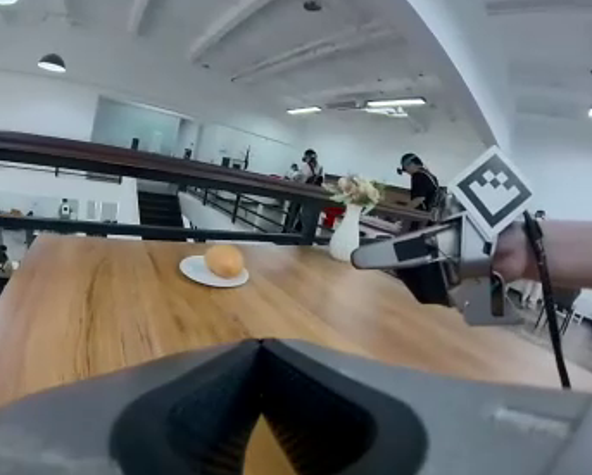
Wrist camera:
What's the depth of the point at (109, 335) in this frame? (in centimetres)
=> about 28.5 centimetres
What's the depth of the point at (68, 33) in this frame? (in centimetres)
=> about 302.7 centimetres
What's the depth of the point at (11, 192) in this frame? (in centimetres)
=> about 317.7 centimetres
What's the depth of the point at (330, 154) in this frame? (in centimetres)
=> about 605.3 centimetres
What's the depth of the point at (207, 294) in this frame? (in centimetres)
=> about 47.9 centimetres
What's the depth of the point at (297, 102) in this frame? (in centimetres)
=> about 590.4 centimetres
